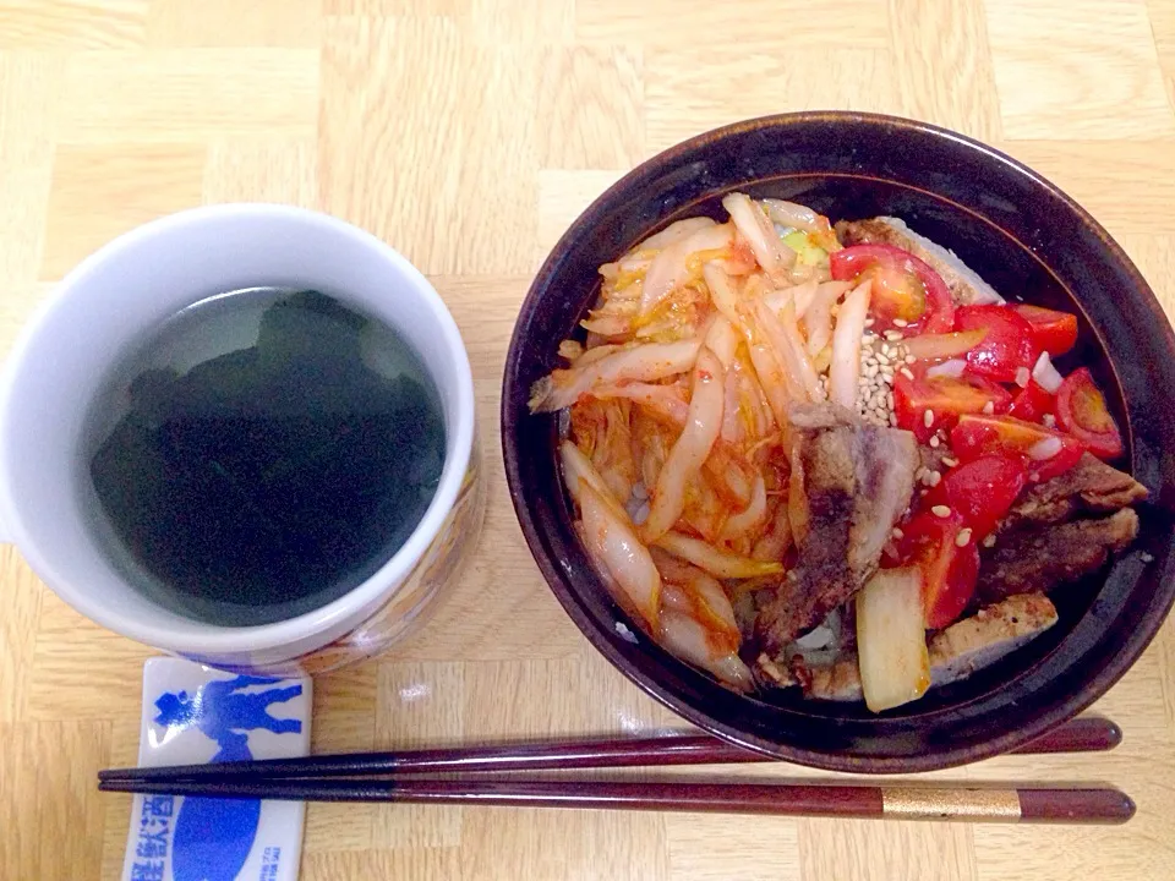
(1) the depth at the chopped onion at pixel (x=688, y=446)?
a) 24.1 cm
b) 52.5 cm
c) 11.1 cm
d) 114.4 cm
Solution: a
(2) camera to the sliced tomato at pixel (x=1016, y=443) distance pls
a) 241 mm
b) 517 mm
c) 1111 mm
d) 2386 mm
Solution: a
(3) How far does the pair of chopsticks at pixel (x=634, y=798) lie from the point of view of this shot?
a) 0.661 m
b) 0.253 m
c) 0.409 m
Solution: b
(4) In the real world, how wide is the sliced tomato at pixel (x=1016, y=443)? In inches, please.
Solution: 0.5 in.
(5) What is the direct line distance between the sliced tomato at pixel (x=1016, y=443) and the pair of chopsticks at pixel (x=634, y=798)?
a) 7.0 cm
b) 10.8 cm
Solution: b
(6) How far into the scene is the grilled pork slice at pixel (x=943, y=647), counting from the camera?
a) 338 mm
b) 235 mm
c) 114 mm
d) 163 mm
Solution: b
